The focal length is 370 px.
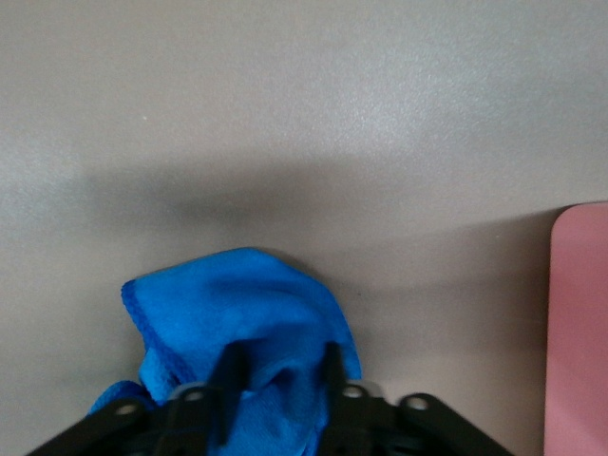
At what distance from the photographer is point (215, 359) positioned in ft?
0.472

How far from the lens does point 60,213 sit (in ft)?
0.555

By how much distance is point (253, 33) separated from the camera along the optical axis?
0.150m

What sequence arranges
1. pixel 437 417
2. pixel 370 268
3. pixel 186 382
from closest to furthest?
1. pixel 437 417
2. pixel 186 382
3. pixel 370 268

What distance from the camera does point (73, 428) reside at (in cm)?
10.0

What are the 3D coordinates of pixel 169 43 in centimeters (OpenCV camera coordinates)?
(-5.7, -7.8, 15.2)

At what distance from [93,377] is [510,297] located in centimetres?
21.1

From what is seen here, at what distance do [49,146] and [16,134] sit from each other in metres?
0.015

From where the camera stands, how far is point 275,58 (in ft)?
0.499

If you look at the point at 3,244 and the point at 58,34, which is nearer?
the point at 58,34

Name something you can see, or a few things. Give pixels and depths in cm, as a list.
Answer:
- wad (237, 298): 14.9 cm

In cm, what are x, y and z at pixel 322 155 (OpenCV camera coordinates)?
(0.7, -3.2, 16.0)

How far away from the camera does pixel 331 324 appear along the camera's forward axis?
0.156 meters

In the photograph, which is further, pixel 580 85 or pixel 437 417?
pixel 580 85

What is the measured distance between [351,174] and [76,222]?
12.9cm

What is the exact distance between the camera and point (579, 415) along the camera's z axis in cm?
14.8

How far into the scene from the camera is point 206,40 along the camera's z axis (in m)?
0.151

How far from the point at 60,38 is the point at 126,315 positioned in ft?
0.414
